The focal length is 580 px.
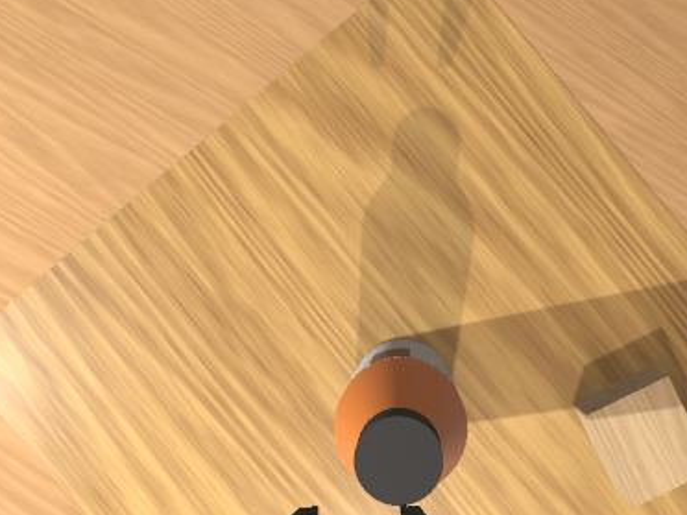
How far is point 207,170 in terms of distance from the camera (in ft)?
1.14

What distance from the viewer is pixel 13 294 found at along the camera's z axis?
359 millimetres

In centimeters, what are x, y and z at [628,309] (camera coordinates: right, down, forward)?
(16.2, 2.9, 31.6)

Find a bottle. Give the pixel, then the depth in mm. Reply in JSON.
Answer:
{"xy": [399, 432], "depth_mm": 190}

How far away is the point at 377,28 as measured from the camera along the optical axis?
1.111 ft

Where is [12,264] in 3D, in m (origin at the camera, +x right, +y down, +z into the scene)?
(-0.193, 0.005, 0.360)

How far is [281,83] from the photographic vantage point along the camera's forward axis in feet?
1.13

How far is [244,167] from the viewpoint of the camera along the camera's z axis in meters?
0.34

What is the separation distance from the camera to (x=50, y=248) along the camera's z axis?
1.172ft

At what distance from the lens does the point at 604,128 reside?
322 mm

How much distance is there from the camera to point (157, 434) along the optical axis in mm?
345

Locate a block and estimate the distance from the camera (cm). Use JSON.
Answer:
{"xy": [643, 436], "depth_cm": 28.6}
